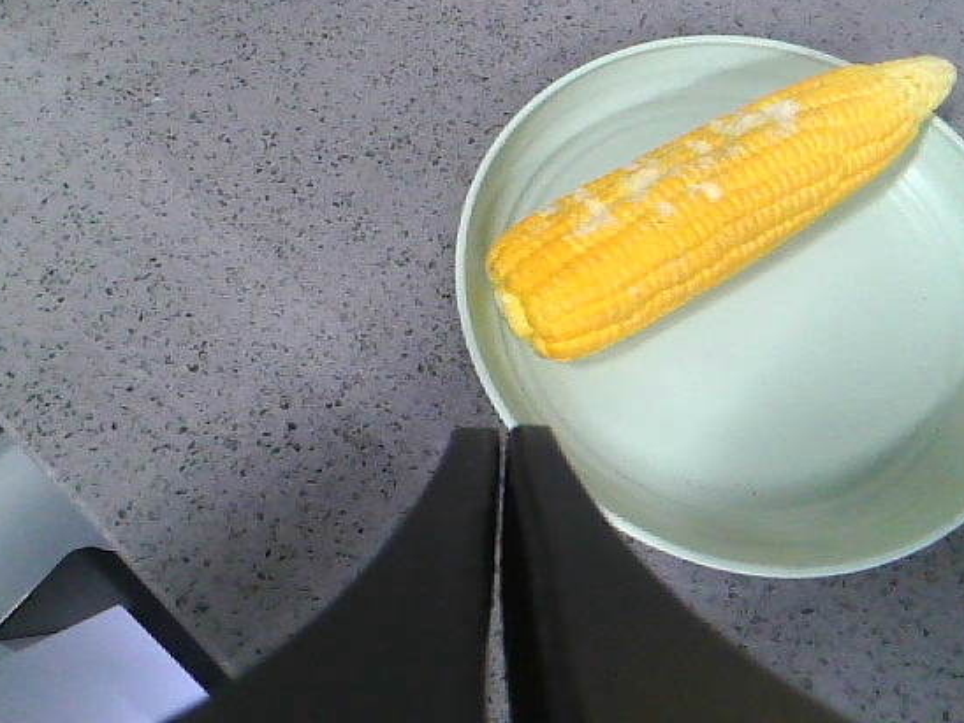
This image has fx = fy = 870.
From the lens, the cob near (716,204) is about 27.0 cm away.
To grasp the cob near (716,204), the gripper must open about 4.7 cm.
